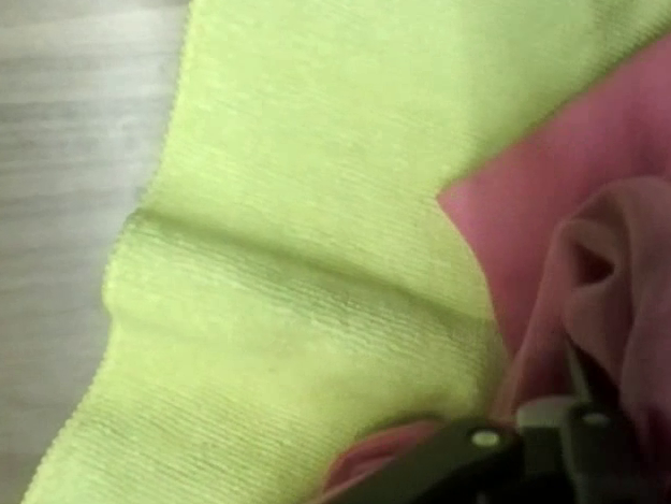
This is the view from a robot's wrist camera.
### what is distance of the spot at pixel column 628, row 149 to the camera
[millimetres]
194

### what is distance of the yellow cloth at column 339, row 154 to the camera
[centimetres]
22.3

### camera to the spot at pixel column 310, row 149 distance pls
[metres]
0.224

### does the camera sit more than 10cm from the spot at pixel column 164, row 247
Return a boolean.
true

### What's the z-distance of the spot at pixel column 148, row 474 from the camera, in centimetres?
23.9

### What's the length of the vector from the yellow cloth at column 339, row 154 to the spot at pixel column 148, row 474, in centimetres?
10.8

